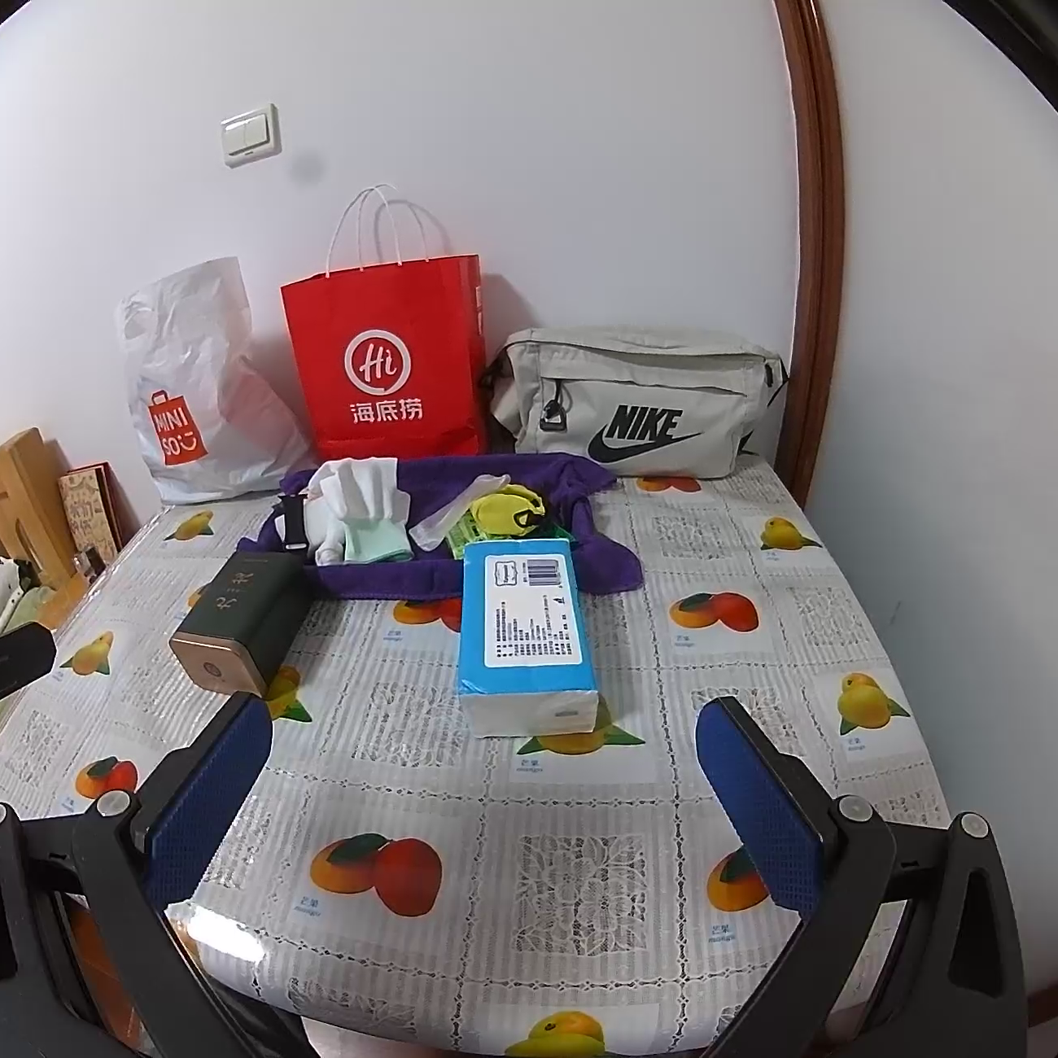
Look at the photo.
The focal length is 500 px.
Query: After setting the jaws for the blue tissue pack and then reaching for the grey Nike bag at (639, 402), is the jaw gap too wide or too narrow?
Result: too narrow
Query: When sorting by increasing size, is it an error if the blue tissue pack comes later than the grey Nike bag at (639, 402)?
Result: yes
